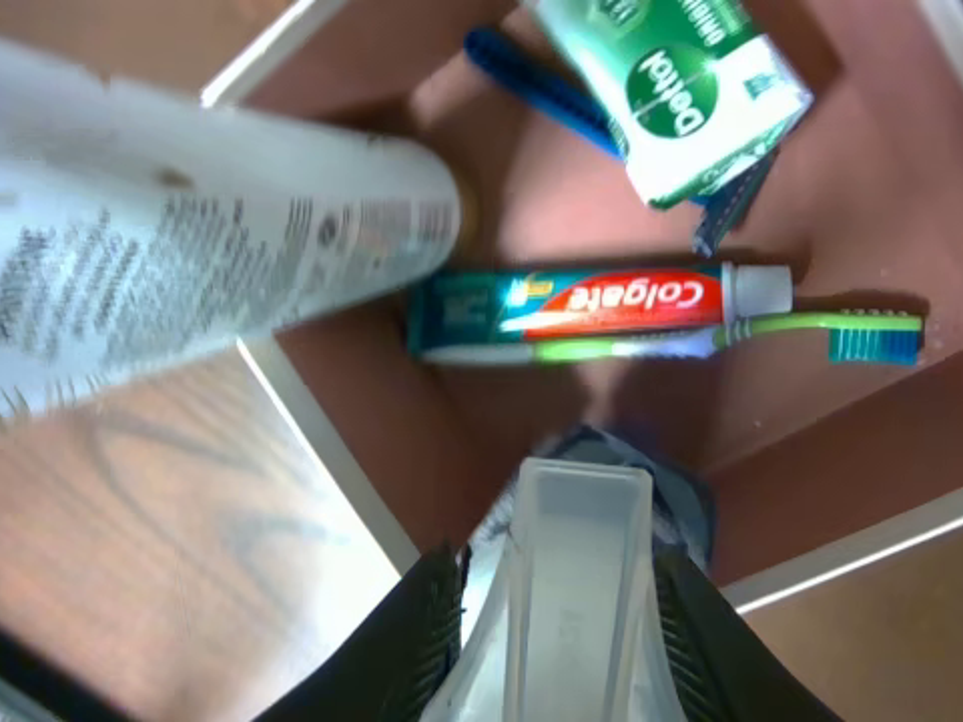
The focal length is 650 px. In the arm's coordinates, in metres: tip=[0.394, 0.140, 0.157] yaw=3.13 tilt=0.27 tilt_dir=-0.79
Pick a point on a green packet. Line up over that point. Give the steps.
Green packet: pixel (701, 91)
Where the gripper would land: (552, 596)
Error right in the image ≈ 0.018 m
Error up in the image ≈ 0.090 m
Image right, in the arm's axes = (cos(yaw), sin(yaw)) = (cos(3.13), sin(3.13)) = (-1.000, 0.012)
Image up, in the arm's axes = (-sin(yaw), cos(yaw)) = (-0.012, -1.000)
Move = error right * image right + error up * image up = 0.018 * (-1.000, 0.012) + 0.090 * (-0.012, -1.000) = (-0.019, -0.090) m
Goal = tip + move = (0.394, 0.140) + (-0.019, -0.090) = (0.375, 0.050) m
Length of the move = sqrt((-0.019)^2 + (-0.090)^2) = 0.092 m
Lined up to begin with (within 0.02 m)? 0.092 >= 0.02, so no
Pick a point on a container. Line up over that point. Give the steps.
Container: pixel (855, 458)
Where the gripper would land: (552, 596)
Error right in the image ≈ 0.074 m
Error up in the image ≈ -0.025 m (measured parallel to the ground, though from here the point appears above the landing spot)
Image right, in the arm's axes = (cos(yaw), sin(yaw)) = (cos(3.13), sin(3.13)) = (-1.000, 0.012)
Image up, in the arm's axes = (-sin(yaw), cos(yaw)) = (-0.012, -1.000)
Move = error right * image right + error up * image up = 0.074 * (-1.000, 0.012) + (-0.025) * (-0.012, -1.000) = (-0.074, 0.026) m
Goal = tip + move = (0.394, 0.140) + (-0.074, 0.026) = (0.320, 0.166) m
Length of the move = sqrt((-0.074)^2 + 0.026^2) = 0.078 m
Lined up to begin with (within 0.02 m)? 0.078 >= 0.02, so no
